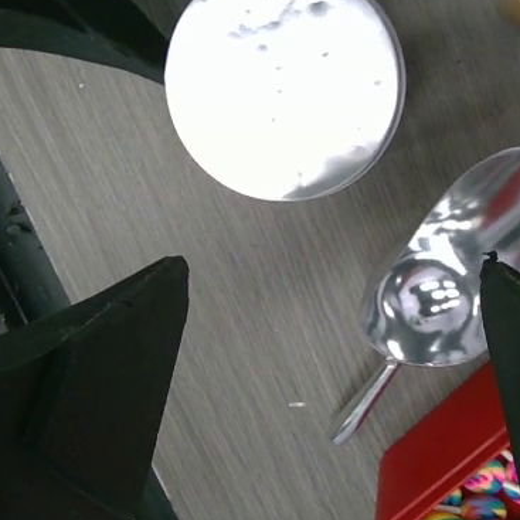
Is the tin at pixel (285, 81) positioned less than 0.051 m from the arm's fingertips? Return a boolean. False
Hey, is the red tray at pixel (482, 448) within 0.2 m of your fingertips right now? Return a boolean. True
